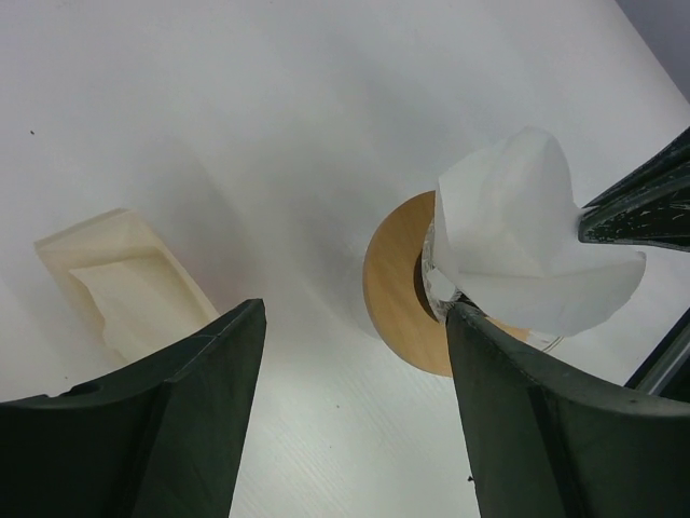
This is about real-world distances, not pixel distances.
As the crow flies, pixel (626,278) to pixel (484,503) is 13.9cm.
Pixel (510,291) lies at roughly 17.6cm from the camera.
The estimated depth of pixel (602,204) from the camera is 18.0cm.
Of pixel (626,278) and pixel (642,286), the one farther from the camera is pixel (642,286).
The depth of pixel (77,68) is 36.5cm.
